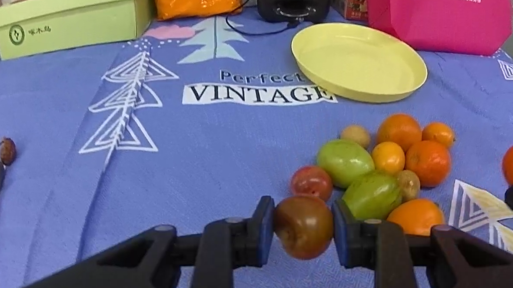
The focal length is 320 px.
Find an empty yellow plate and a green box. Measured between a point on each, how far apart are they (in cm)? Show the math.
Empty yellow plate: at (408, 84), depth ≈ 40.1 cm
Green box: at (69, 19), depth ≈ 38.1 cm
Difference in the image plane ≈ 50.7 cm
Depth difference = 40.1 - 38.1 = 2.0 cm
Distance = √(difference in the image plane² + depth difference²) = √(50.7² + 2.0²) = 50.7 cm
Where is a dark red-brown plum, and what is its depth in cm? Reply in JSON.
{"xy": [304, 226], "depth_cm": 13.8}
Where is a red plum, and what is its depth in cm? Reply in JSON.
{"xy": [311, 182], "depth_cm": 23.6}
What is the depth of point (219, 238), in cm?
9.1
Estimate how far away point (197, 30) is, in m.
0.475
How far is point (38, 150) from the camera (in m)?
0.243
